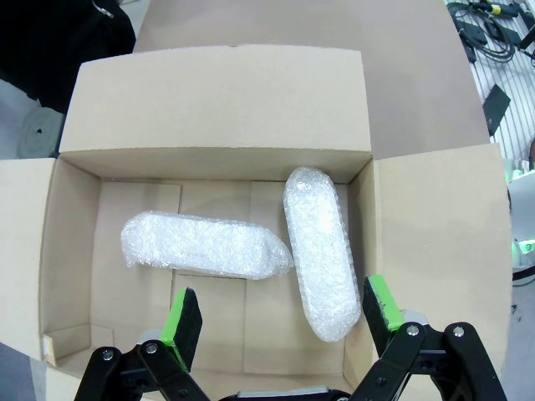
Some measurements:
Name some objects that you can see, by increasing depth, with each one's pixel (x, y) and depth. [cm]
1. bubble-wrapped package: [325, 271], 28.2 cm
2. open cardboard box: [220, 132], 28.4 cm
3. bubble-wrapped package: [211, 246], 28.8 cm
4. black flat plate: [496, 103], 54.8 cm
5. black flat plate: [476, 32], 59.1 cm

